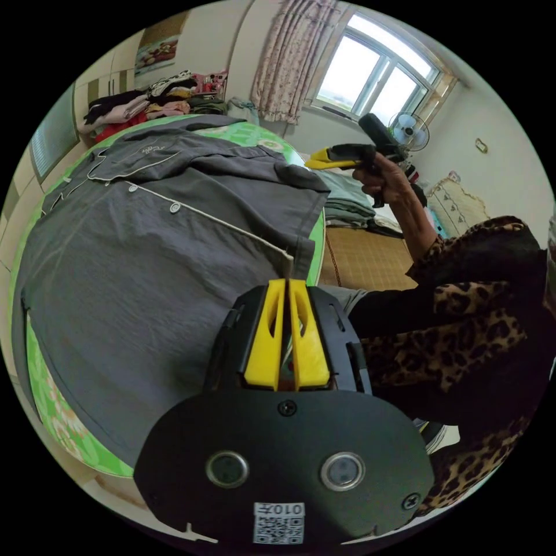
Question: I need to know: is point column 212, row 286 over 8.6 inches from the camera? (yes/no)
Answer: no

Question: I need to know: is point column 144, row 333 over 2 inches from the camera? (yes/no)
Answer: yes

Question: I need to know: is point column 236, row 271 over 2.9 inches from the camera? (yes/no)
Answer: yes

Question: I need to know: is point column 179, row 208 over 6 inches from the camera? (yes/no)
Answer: yes

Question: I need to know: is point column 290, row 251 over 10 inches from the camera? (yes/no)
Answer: no

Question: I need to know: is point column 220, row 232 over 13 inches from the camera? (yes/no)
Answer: no

